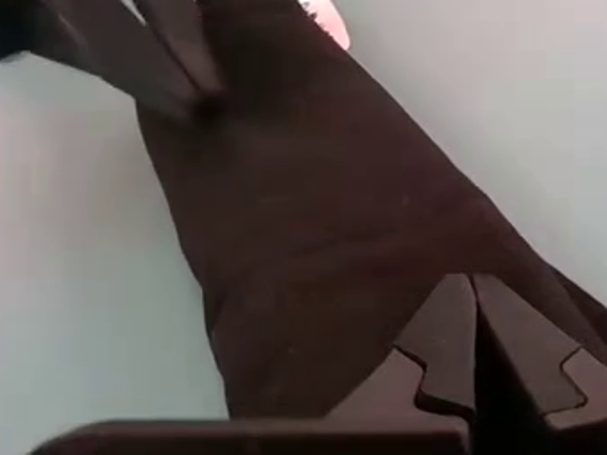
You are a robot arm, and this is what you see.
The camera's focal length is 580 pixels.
The surface at x=74, y=27 has a depth from the camera of 0.152m.
The distance from the camera to the surface at x=181, y=54 exceeds that to the surface at x=520, y=309 by 0.069m.
The distance between the lens and the surface at x=439, y=319 is 0.082m.
Comparing the surface at x=457, y=294 with the surface at x=190, y=86, the object at greater depth is the surface at x=190, y=86.
By my estimate, the surface at x=600, y=407 is 0.056m from the camera.
The 3D distance between the surface at x=181, y=54 and the surface at x=457, y=294 comes to 0.099m.
